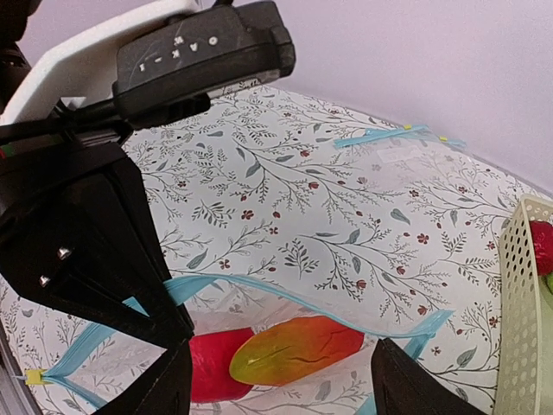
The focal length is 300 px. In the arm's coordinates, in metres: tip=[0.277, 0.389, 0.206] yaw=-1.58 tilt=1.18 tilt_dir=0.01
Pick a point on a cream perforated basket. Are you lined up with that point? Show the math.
Cream perforated basket: at (517, 302)
Going straight down, the gripper lands at: (295, 400)
Offset right in the image ~ 0.250 m
Offset up in the image ~ 0.054 m
Image right, in the arm's axes = (cos(yaw), sin(yaw)) = (cos(-1.58), sin(-1.58)) = (-0.009, -1.000)
Image up, in the arm's axes = (-sin(yaw), cos(yaw)) = (1.000, -0.009)
Move = offset right * image right + offset up * image up = 0.250 * (-0.009, -1.000) + 0.054 * (1.000, -0.009) = (0.052, -0.250) m
Target = tip + move = (0.277, 0.389) + (0.052, -0.250) = (0.329, 0.139) m
Length of the move = sqrt(0.052**2 + (-0.250)**2) = 0.255 m
Lined up (within 0.02 m)? 0.255 >= 0.02, so no
